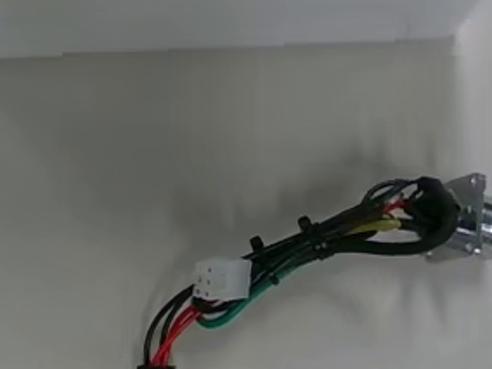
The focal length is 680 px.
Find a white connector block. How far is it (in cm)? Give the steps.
Pixel: (208, 279)
Edge pixels: (194, 280), (250, 280)
Size in the image = 250 - 194 = 56 px
Real size ~ 2.1 cm
Depth = focal length * real size / size in the image = 680 * 2.1 / 56 = 25.5 cm
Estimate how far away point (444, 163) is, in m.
0.297
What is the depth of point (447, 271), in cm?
28.4
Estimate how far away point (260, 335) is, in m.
0.275
